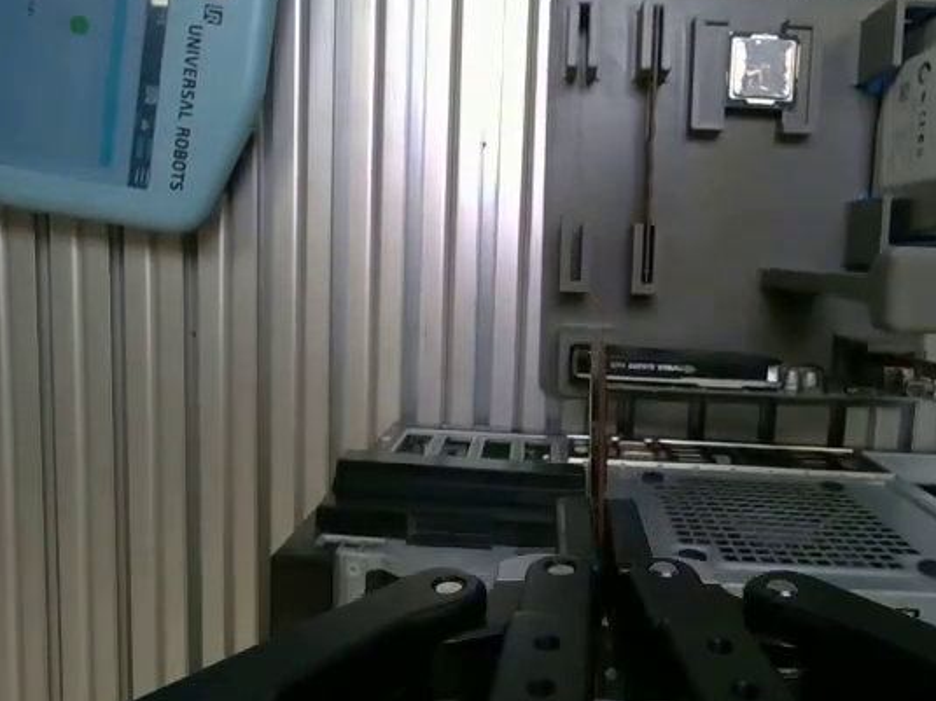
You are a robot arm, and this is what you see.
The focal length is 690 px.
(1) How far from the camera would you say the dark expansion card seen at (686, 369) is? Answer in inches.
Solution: 11.8 in
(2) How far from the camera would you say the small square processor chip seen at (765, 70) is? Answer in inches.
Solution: 13.6 in
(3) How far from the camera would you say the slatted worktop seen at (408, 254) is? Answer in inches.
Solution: 14.6 in
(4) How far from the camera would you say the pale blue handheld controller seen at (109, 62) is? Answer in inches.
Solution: 13.1 in
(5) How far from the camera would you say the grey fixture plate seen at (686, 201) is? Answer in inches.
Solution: 14.2 in
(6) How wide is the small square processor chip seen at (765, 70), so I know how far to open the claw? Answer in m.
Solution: 0.034 m
